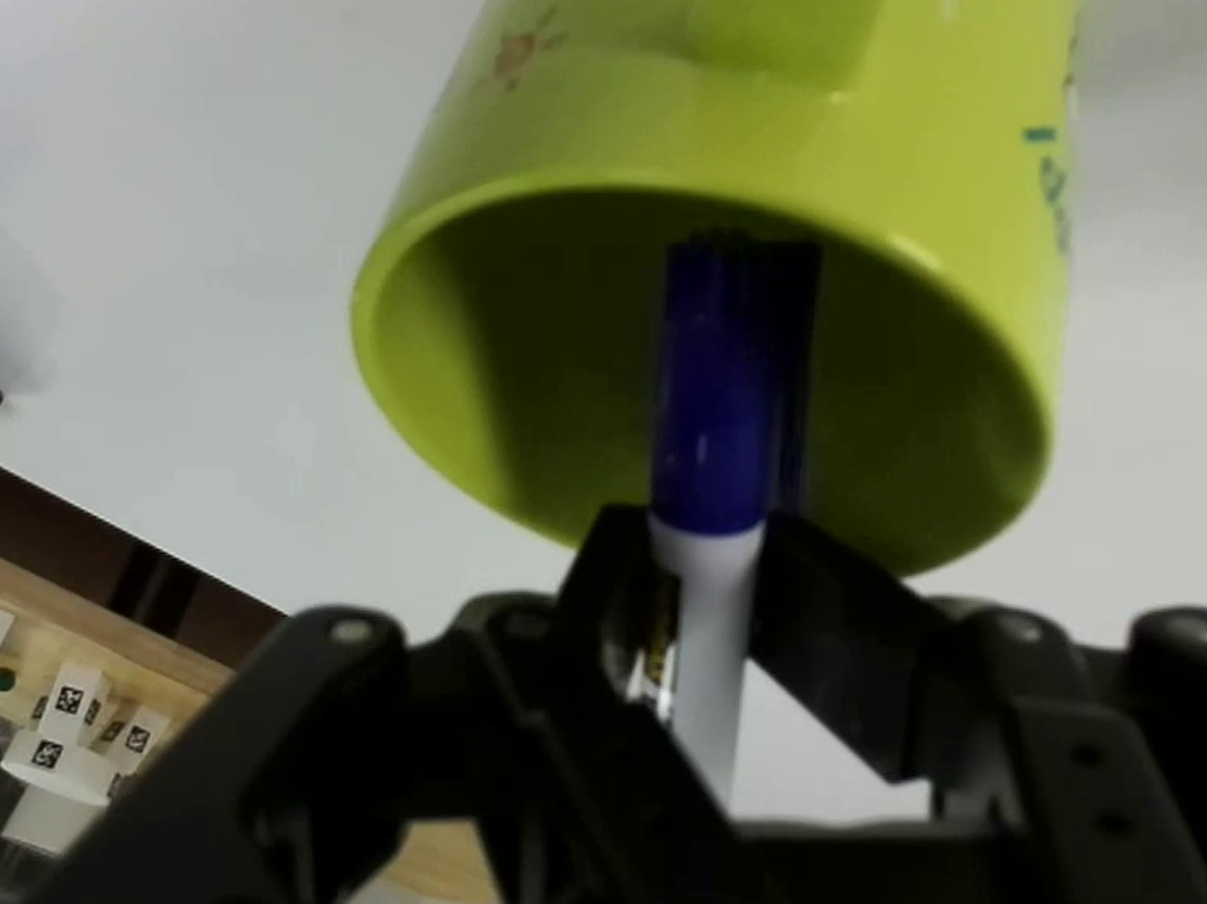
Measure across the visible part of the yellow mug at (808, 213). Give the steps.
Real size ~ 7.6 cm
Edge pixels: (395, 198), (1067, 223)
Apparent size = sqrt((1067 - 395)**2 + (223 - 198)**2) = 672 px
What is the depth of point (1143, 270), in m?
0.23
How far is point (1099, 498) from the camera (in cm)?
29.1
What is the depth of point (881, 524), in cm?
16.6
